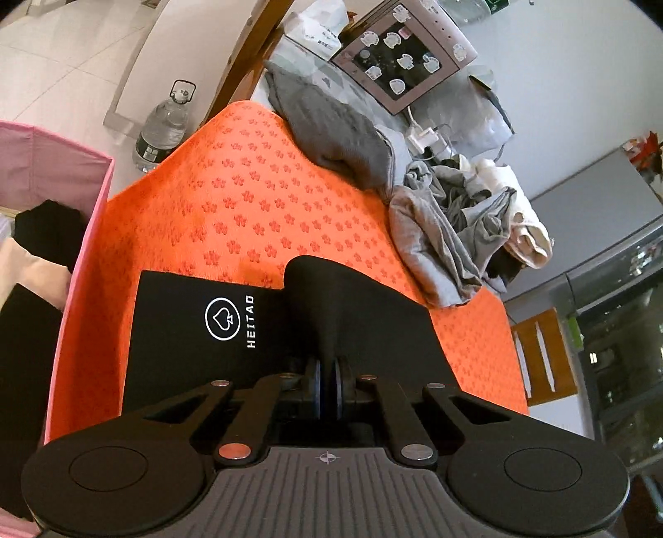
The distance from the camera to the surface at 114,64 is 1029 mm.
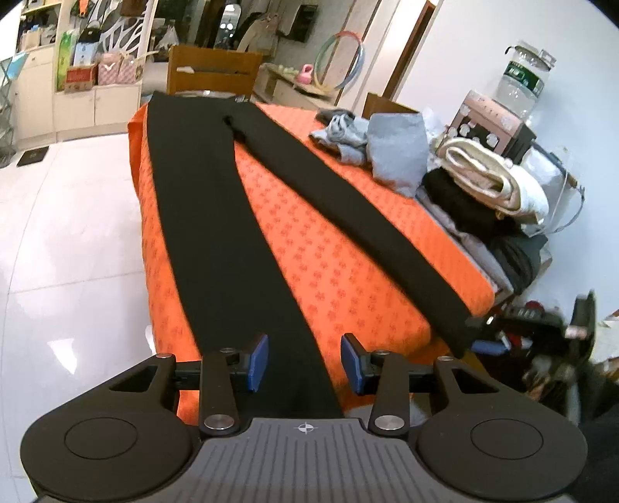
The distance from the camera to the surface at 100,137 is 1790 mm.
